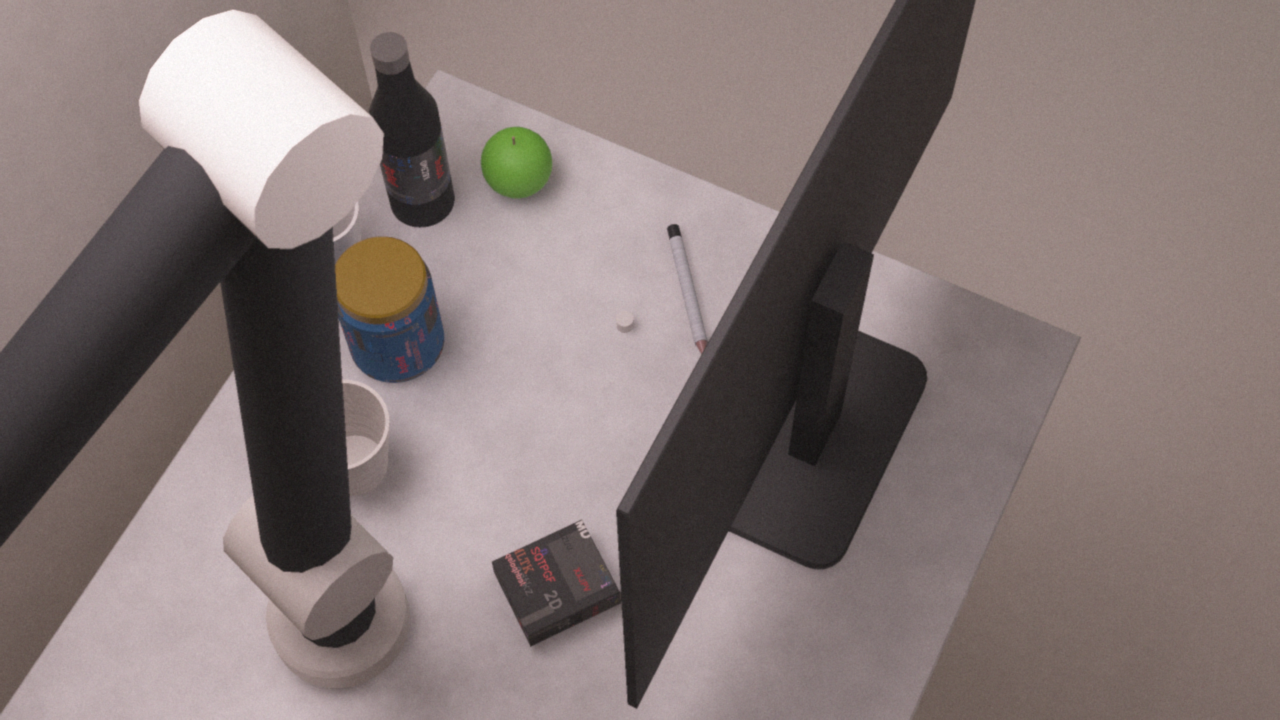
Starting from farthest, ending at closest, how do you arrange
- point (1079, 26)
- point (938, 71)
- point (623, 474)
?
point (1079, 26)
point (623, 474)
point (938, 71)

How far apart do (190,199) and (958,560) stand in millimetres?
798

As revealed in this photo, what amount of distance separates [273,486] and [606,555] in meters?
0.385

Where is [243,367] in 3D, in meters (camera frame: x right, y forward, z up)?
(-0.238, 1.076, -0.004)

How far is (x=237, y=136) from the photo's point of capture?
0.888 metres

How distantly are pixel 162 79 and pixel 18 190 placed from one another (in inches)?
19.29

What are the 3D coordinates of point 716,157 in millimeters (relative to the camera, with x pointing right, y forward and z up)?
(109, 2550, 288)

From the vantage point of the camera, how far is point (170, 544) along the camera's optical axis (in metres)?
1.501

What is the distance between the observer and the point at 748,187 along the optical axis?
8.289 feet

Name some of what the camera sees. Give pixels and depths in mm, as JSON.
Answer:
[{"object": "box", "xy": [556, 582], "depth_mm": 1452}, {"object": "cap", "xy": [624, 321], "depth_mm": 1579}]

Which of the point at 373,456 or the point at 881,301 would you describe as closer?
the point at 373,456

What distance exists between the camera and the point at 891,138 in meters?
1.329

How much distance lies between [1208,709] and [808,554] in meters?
0.928

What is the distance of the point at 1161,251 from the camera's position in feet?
8.110

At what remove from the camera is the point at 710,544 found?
132.6cm

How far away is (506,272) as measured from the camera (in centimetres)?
161.7

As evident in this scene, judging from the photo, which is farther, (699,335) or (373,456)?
(699,335)

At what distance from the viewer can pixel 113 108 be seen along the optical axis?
141.6 centimetres
